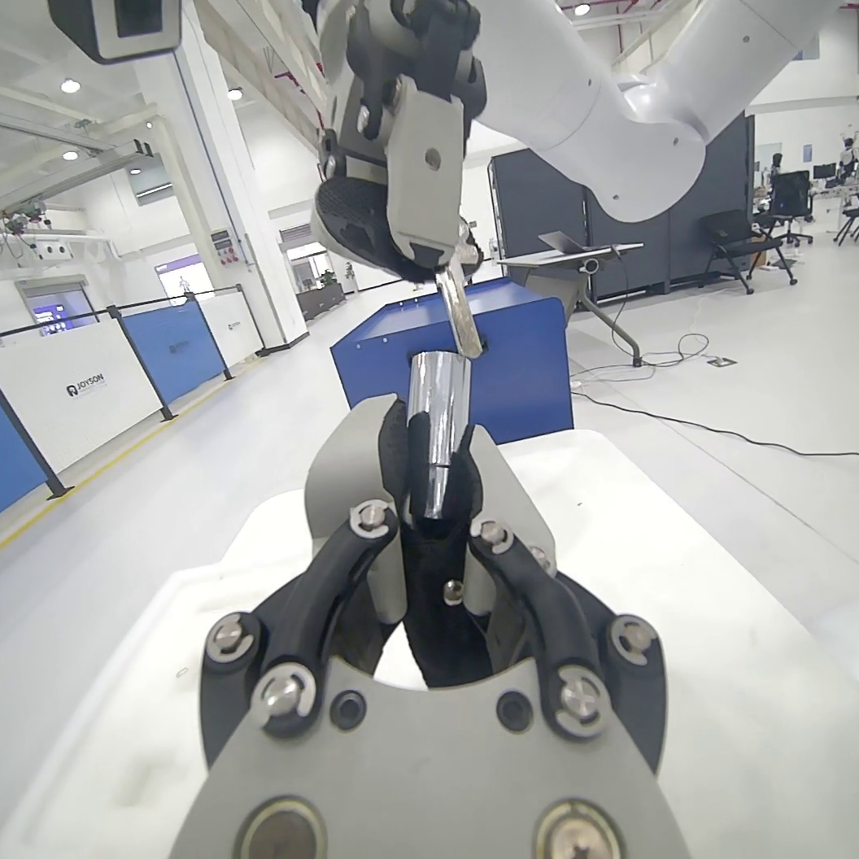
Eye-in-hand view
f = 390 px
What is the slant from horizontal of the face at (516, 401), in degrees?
88°
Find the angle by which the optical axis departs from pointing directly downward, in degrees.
67°
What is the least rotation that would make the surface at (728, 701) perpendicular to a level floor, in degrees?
90°
